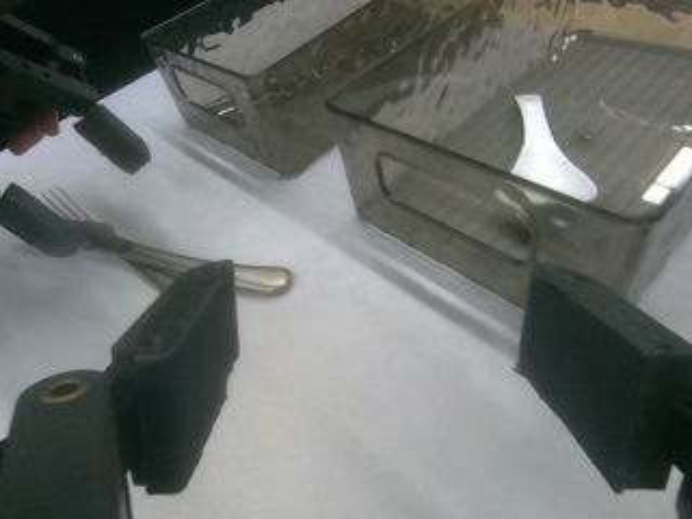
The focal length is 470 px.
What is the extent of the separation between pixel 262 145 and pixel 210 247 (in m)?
0.077

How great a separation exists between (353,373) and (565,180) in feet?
0.484

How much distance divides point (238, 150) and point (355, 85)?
0.462 ft

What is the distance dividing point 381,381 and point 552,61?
28.3 cm

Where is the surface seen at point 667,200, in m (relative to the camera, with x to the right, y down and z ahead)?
(0.102, -0.019, 0.150)

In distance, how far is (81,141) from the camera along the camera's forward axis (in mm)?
419

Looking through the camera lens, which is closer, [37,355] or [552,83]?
[37,355]

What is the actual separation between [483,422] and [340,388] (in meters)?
0.062

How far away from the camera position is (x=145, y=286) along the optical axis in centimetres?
28.0

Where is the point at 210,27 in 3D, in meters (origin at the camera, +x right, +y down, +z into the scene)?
(-0.112, -0.192, 0.385)

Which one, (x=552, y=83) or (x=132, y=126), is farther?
(x=132, y=126)

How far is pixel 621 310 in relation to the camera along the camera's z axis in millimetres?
79

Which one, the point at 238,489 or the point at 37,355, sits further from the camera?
the point at 37,355

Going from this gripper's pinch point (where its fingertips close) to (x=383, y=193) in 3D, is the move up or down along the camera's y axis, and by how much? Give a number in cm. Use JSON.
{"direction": "up", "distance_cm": 4.0}

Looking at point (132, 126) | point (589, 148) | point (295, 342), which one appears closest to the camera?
point (295, 342)

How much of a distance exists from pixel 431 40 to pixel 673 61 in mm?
186

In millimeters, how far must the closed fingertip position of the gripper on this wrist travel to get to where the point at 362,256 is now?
151

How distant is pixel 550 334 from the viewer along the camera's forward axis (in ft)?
0.294

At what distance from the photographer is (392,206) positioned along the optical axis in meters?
0.243

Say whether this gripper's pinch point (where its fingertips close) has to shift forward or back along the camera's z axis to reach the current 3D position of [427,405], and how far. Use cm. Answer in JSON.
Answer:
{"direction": "forward", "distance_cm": 8.7}

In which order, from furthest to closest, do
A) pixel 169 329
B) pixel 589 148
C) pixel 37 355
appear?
1. pixel 589 148
2. pixel 37 355
3. pixel 169 329

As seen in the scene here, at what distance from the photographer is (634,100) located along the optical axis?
304 mm

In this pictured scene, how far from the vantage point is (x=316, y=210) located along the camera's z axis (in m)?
0.296

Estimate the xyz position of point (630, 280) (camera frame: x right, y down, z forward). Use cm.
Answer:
(10.3, 0.7, 17.2)

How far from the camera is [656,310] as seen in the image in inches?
8.21

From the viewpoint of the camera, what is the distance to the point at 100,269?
29.8 cm

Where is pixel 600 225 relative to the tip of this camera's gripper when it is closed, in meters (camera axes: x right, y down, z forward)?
(0.076, -0.018, 0.041)
